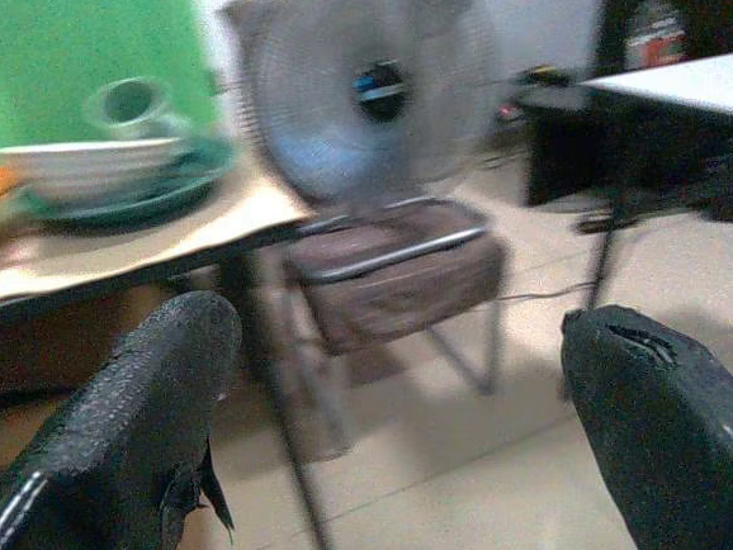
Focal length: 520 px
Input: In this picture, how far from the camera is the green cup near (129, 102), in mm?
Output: 555 millimetres.
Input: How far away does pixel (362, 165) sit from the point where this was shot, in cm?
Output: Somewhere near 85.8 centimetres.
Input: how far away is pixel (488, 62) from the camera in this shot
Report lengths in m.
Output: I'd say 0.853 metres.
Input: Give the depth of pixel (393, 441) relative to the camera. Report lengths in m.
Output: I'd estimate 0.997 metres.
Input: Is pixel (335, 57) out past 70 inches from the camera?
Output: no
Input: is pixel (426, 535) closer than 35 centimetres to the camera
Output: no
